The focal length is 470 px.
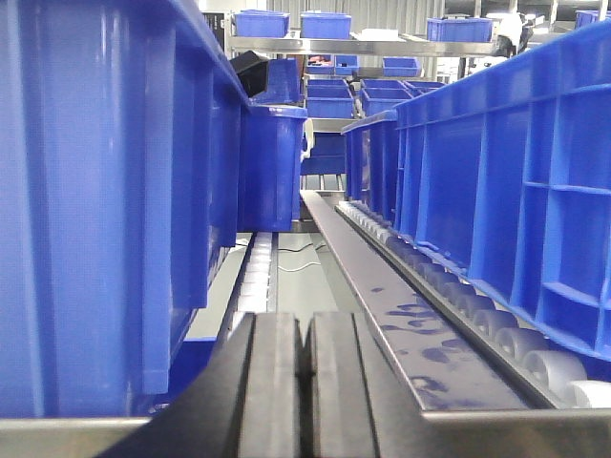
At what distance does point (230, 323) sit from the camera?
34.3cm

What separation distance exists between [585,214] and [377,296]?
6.71 inches

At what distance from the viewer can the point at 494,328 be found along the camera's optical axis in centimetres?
30.2

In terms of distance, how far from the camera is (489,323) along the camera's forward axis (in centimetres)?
31.0

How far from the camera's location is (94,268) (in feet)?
0.578

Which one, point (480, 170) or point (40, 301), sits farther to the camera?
point (480, 170)

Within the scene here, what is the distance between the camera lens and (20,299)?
16.9 cm

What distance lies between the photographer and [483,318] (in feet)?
1.043

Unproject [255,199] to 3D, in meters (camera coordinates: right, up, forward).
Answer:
(-0.057, 0.012, 0.678)

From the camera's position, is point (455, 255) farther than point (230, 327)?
Yes

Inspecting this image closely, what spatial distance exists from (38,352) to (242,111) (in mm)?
471

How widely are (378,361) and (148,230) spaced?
0.136m

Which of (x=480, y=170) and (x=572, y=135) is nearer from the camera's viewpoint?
(x=572, y=135)

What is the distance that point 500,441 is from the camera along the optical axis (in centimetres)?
18.6

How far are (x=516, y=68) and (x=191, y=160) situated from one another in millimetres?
202

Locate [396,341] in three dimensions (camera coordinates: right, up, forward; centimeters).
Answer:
(6.0, -7.8, 28.0)

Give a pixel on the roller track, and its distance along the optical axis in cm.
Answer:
[535, 359], 25.8 cm

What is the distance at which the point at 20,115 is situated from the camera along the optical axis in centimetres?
16.0
